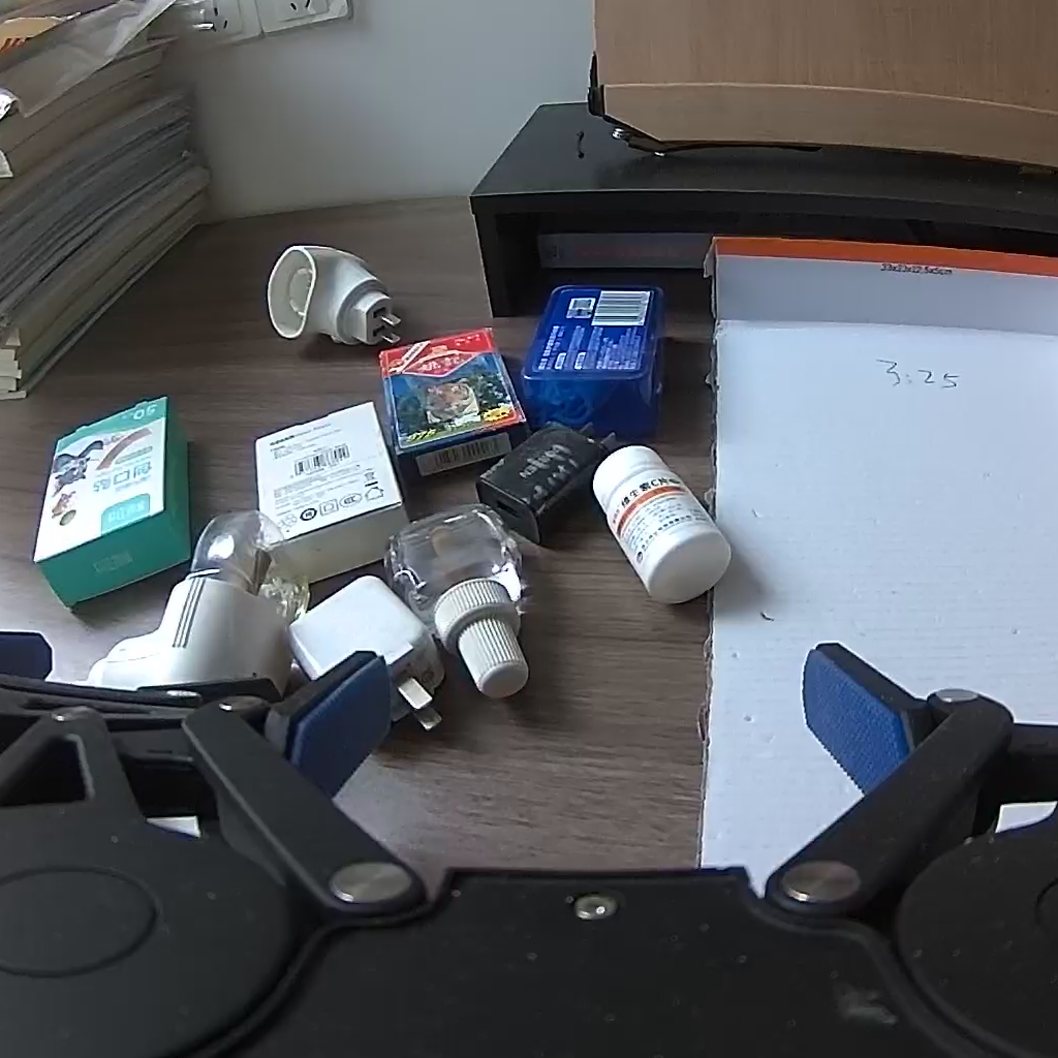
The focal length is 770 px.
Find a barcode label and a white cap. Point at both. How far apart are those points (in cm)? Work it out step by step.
Barcode label: pixel (490, 446), depth: about 33.4 cm
White cap: pixel (478, 619), depth: about 24.5 cm
Difference across the image: about 5.9 cm
Depth difference = 33.4 - 24.5 = 8.9 cm
Straight-line distance = sqrt(difference across the image^2 + depth difference^2) = sqrt(5.9^2 + 8.9^2) = 10.7 cm
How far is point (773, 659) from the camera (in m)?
0.249
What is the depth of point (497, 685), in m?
0.234
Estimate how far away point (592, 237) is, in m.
0.459
